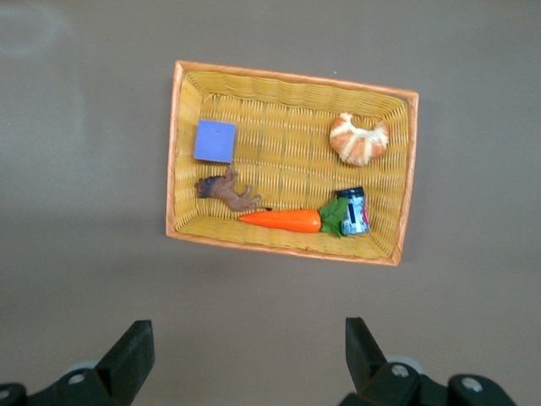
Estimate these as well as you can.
Would the basket at (282, 113) be too wide for fingers opened to 300 millimetres?
yes

Does the croissant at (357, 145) need to be pushed right or left to be horizontally centred in the photo?
left

